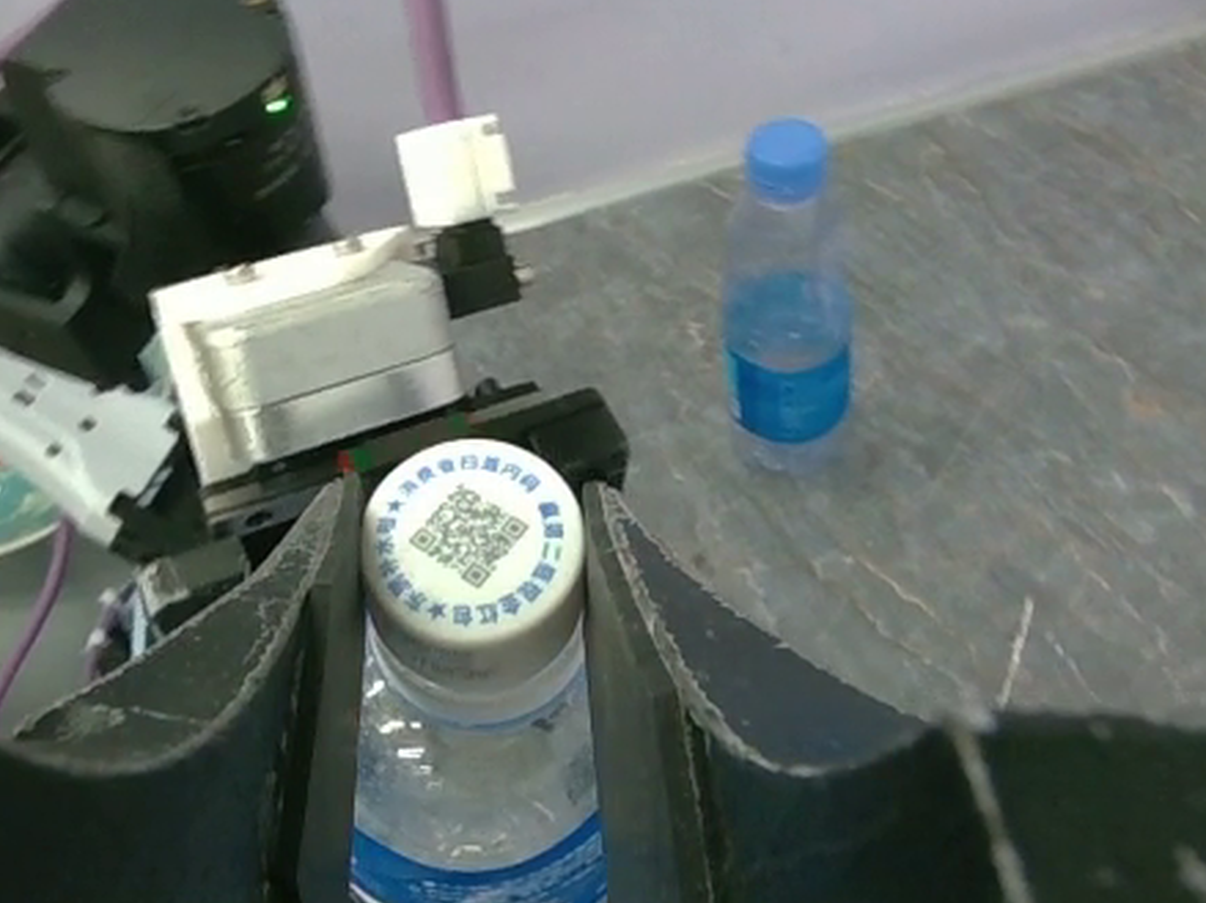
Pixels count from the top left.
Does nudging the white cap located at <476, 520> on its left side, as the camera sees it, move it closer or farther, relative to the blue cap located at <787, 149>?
closer
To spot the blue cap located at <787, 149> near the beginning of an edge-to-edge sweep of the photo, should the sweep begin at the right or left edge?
right
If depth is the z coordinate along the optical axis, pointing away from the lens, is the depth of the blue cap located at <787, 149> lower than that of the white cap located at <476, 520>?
no
